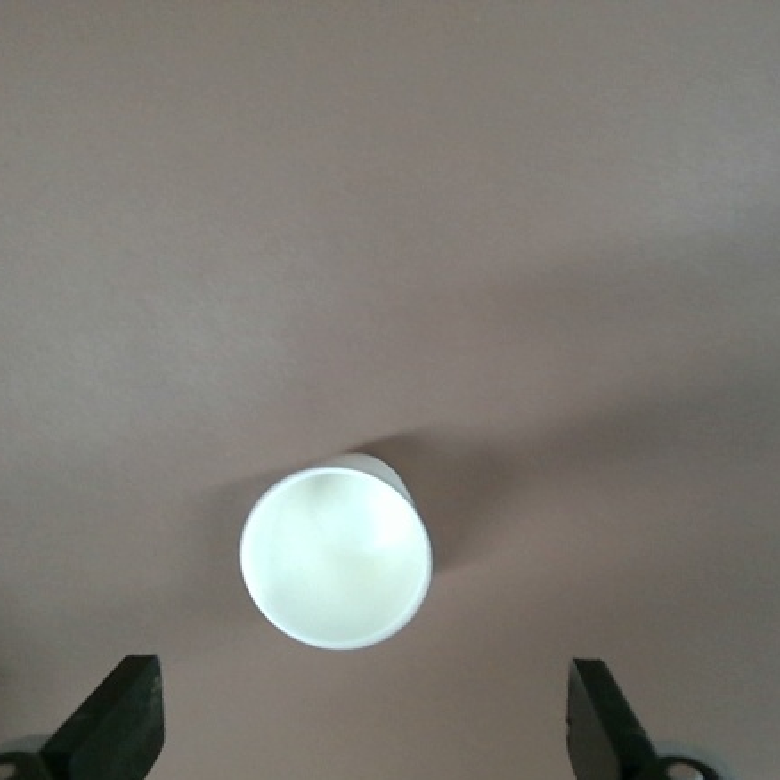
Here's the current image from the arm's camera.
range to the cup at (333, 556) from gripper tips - 20.1 centimeters.
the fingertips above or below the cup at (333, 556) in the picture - Below.
